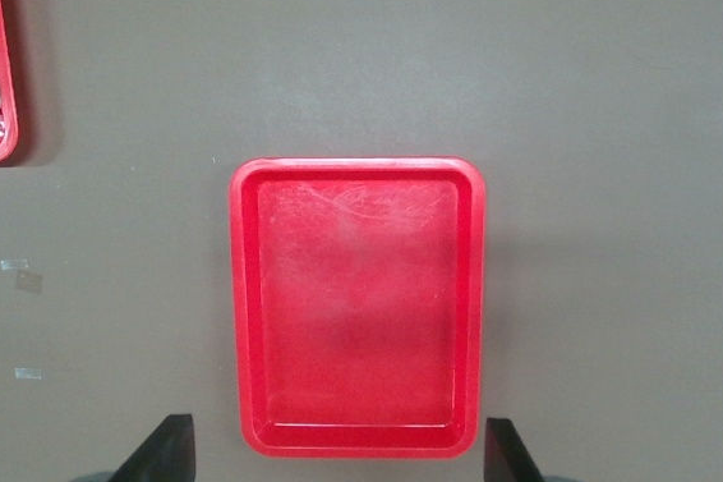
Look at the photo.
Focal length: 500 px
- How far forward of the tool tip is the tray at pixel (358, 252), along the tool axis? I need it in meters. No need to be exact.
- Approximately 0.39 m.
- To line the tool tip up with the tray at pixel (358, 252), do you move up or down in the image?
- Nudge it up.
